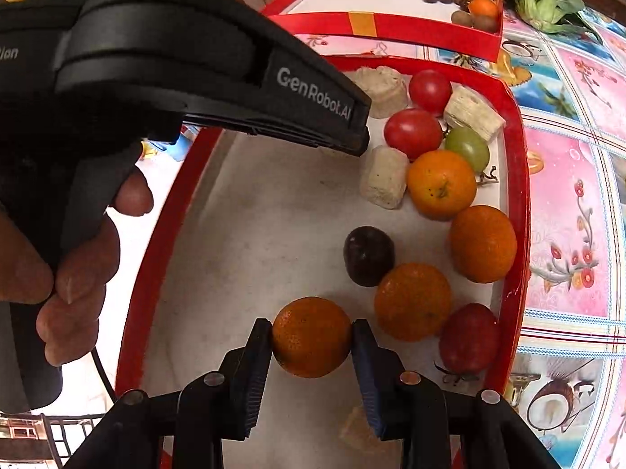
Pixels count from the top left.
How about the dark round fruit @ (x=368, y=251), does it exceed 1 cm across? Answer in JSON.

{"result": true}

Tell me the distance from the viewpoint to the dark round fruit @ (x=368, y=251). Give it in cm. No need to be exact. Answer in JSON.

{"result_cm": 12}

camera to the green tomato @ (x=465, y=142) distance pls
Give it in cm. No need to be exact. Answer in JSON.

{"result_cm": 12}

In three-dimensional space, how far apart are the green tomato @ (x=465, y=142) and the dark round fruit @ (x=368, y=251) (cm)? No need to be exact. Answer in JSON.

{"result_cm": 8}

